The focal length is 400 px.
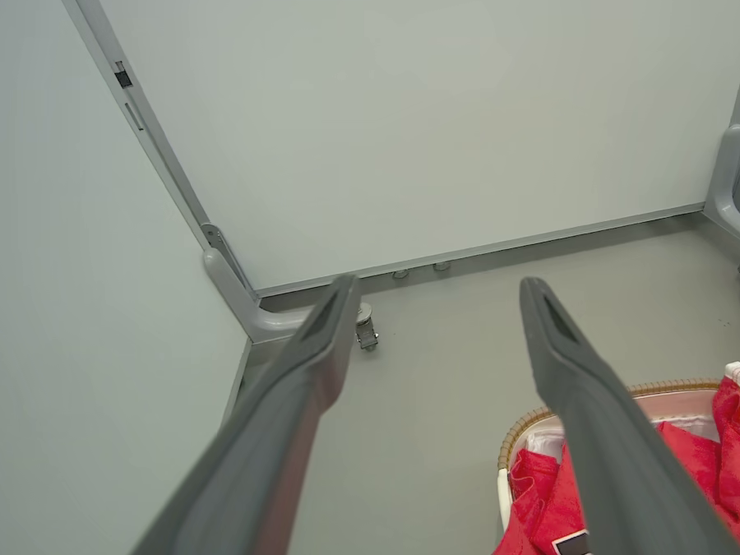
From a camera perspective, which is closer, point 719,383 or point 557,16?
point 719,383

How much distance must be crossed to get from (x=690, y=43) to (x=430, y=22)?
0.42 metres

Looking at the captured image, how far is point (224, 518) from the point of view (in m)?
0.06

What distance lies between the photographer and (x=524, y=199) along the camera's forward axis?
0.71 metres

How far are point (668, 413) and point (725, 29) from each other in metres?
0.61

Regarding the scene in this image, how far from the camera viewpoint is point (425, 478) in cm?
53.7

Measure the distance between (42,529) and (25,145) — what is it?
0.30 m

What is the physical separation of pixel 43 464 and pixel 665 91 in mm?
902

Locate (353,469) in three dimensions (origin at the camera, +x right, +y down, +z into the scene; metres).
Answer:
(-0.021, 0.268, 0.575)

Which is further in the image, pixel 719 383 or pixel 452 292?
pixel 452 292

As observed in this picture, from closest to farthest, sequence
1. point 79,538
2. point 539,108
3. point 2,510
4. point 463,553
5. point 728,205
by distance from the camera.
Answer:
point 2,510 → point 79,538 → point 463,553 → point 539,108 → point 728,205

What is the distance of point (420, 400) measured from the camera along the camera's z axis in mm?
631

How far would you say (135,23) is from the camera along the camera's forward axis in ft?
1.80

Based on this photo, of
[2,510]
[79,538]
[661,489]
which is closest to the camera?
[661,489]

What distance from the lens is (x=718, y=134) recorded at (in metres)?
0.63

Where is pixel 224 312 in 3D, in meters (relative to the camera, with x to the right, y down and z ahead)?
(-0.219, 0.052, 0.657)

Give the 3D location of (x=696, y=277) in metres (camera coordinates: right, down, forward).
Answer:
(0.607, 0.001, 0.670)

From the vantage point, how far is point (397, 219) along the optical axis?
0.73 metres

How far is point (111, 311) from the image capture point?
434mm

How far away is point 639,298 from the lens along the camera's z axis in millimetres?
669

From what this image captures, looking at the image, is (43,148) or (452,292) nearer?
(43,148)

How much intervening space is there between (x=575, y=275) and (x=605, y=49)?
0.40 meters

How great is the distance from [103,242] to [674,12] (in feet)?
2.67
